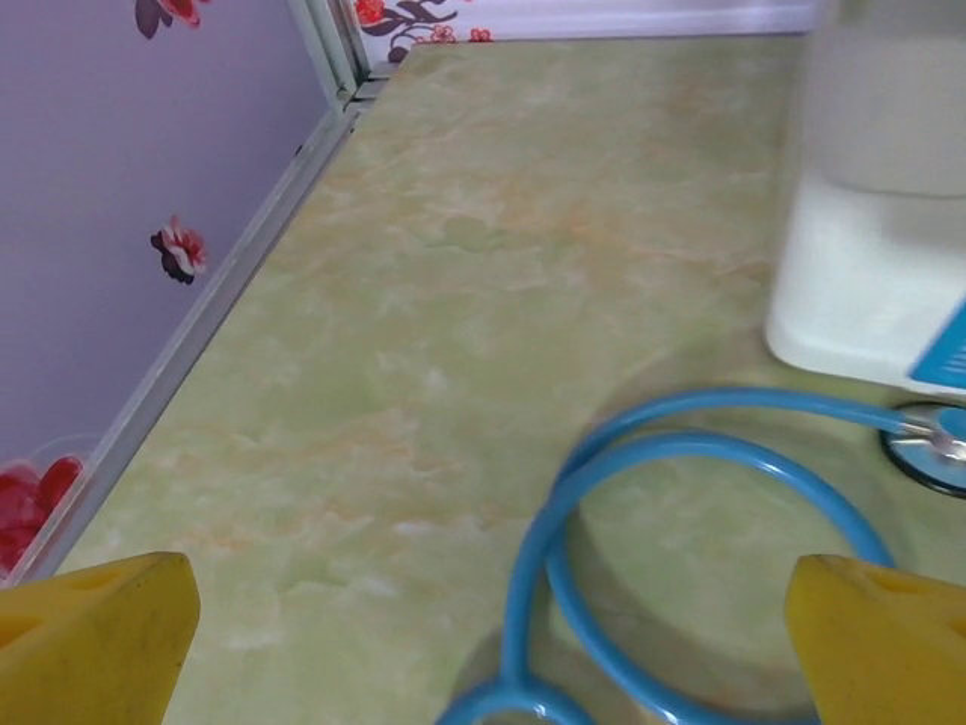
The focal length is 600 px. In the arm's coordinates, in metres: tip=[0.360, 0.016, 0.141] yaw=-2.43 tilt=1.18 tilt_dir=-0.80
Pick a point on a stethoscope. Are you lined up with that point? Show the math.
Stethoscope: at (924, 437)
Going straight down, the gripper lands at: (545, 686)
Error right in the picture ≈ 0.138 m
Error up in the picture ≈ 0.076 m
Picture right, in the arm's axes = (cos(yaw), sin(yaw)) = (cos(-2.43), sin(-2.43)) = (-0.757, -0.653)
Picture up, in the arm's axes = (-sin(yaw), cos(yaw)) = (0.653, -0.757)
Move = error right · picture right + error up · picture up = 0.138 · (-0.757, -0.653) + 0.076 · (0.653, -0.757) = (-0.055, -0.148) m
Goal = tip + move = (0.360, 0.016) + (-0.055, -0.148) = (0.305, -0.132) m
Length of the move = √((-0.055)² + (-0.148)²) = 0.158 m
Lined up (within 0.02 m)? 0.158 ≥ 0.02, so no
